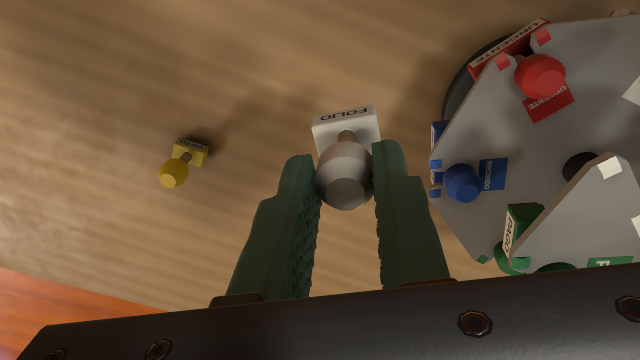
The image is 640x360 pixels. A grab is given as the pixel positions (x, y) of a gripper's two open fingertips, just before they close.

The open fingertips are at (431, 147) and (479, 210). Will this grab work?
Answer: Yes

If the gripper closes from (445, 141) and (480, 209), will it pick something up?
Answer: Yes

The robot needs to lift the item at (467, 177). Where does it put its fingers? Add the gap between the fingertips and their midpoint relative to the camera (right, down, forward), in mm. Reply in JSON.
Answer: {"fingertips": [[428, 191], [492, 164]], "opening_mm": 44, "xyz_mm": [94, -1, 261]}

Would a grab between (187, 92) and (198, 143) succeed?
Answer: No

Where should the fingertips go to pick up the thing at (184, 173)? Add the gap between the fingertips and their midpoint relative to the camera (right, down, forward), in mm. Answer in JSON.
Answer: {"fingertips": [[161, 147], [202, 177]], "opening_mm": 45, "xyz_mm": [-128, -16, 361]}

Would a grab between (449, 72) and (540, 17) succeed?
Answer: No

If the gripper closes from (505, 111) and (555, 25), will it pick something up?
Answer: Yes

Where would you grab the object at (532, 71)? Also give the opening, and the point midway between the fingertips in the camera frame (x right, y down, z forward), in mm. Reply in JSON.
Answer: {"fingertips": [[505, 105], [564, 37]], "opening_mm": 45, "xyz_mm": [122, -61, 223]}

